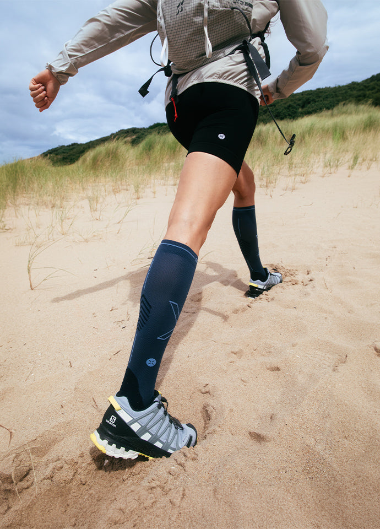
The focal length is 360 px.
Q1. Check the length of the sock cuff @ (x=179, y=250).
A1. Around 8.0 centimetres long.

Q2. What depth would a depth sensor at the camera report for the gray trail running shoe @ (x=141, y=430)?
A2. Roughly 74.9 centimetres from the viewpoint.

